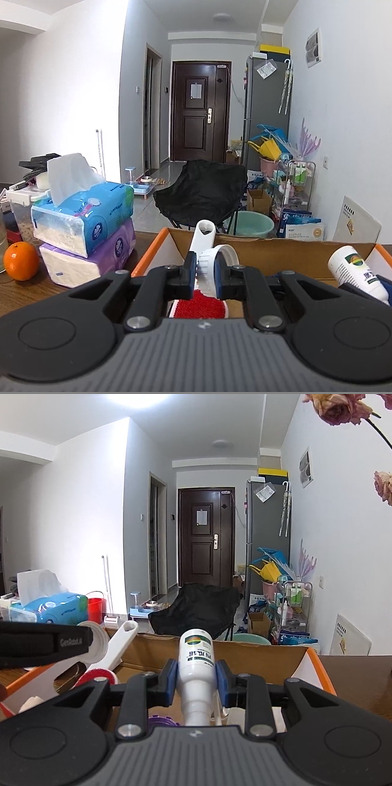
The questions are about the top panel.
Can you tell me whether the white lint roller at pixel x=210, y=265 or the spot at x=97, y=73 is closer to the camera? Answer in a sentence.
Between the white lint roller at pixel x=210, y=265 and the spot at x=97, y=73, the one more in the foreground is the white lint roller at pixel x=210, y=265.
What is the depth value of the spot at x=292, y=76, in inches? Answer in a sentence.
The distance between the lens and the spot at x=292, y=76 is 90.6 in.
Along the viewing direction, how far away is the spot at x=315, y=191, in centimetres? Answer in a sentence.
Along the camera's viewing axis, the spot at x=315, y=191 is 166.9 cm out.
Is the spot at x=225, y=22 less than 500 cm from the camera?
Yes.
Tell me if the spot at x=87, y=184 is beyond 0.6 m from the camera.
No.
